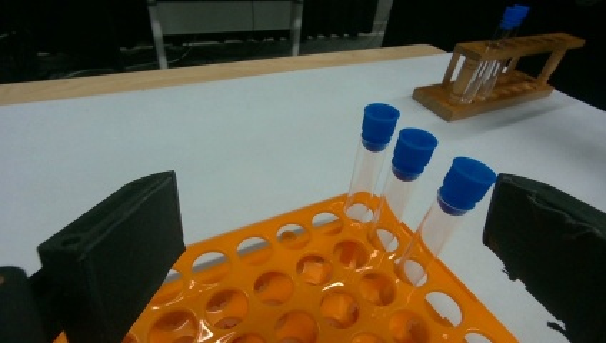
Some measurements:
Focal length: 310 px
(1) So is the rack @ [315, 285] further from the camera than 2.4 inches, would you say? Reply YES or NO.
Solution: YES
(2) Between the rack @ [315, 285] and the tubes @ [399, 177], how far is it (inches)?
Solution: They're about 2.6 inches apart.
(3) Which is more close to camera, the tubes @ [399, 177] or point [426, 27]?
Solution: The tubes @ [399, 177] sits closer.
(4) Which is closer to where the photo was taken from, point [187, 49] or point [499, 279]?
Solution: Point [499, 279] sits closer.
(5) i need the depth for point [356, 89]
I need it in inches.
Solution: Looks like 17.0 inches.
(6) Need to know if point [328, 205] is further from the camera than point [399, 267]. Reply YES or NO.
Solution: YES
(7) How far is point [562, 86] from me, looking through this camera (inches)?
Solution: The camera is 32.4 inches from point [562, 86].
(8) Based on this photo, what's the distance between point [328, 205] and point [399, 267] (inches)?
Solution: My estimate is 2.2 inches.
